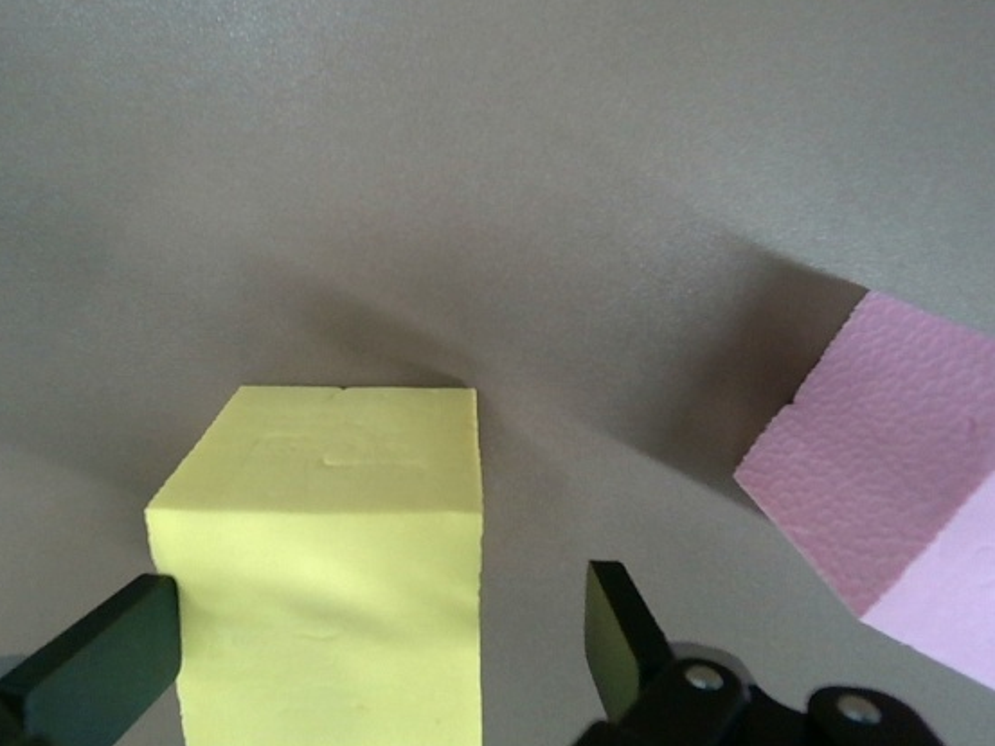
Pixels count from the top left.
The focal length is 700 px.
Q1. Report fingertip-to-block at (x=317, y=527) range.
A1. about 4.8 centimeters

